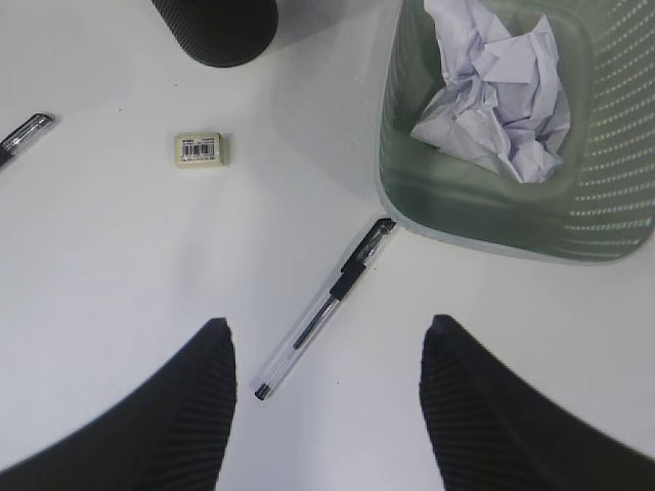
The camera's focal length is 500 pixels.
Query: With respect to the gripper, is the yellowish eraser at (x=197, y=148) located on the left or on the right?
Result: Left
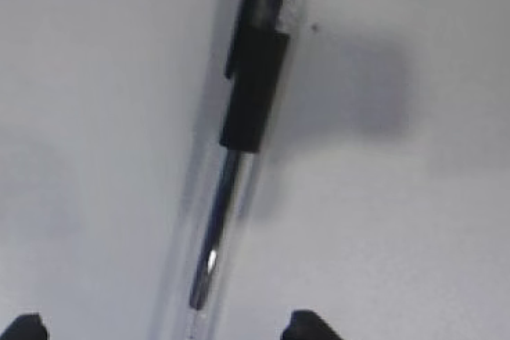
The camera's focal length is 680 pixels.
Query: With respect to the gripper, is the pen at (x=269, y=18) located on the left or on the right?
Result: Right
